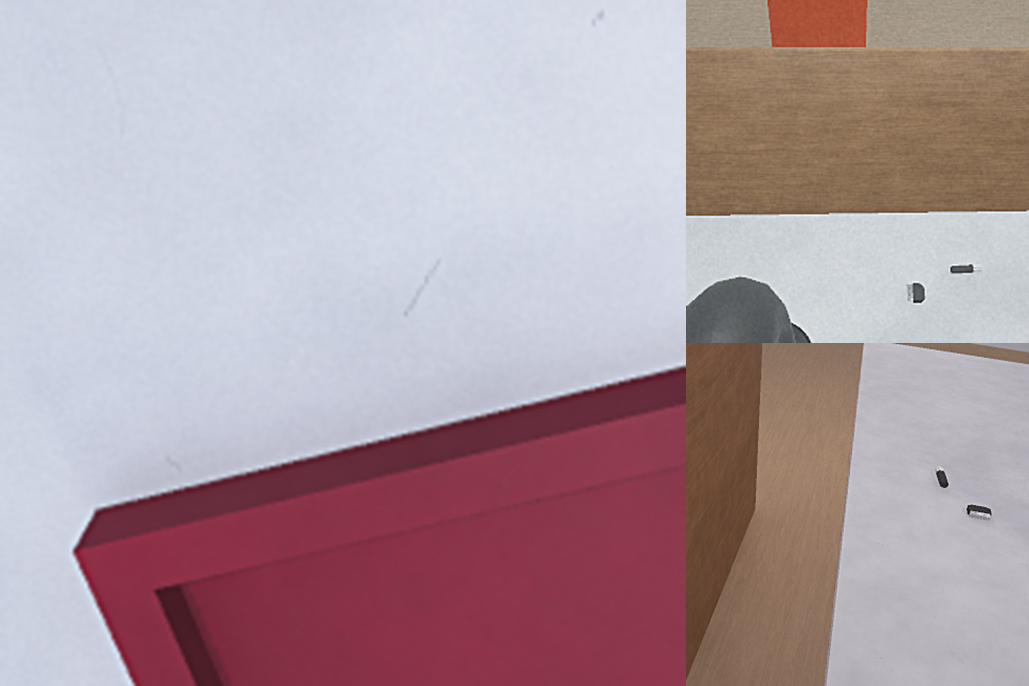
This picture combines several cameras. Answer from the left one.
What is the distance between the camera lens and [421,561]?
200 mm

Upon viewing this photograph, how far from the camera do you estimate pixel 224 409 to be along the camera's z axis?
0.652 feet

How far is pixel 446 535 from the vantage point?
0.198 metres

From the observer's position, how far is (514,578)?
0.655ft

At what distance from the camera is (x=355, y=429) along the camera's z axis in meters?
0.198
